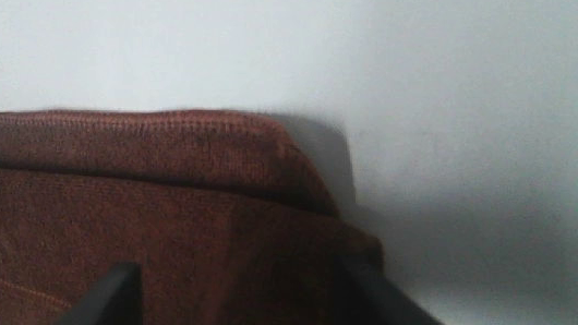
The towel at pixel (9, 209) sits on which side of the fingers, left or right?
Left.
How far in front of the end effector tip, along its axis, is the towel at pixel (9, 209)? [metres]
0.086 m.
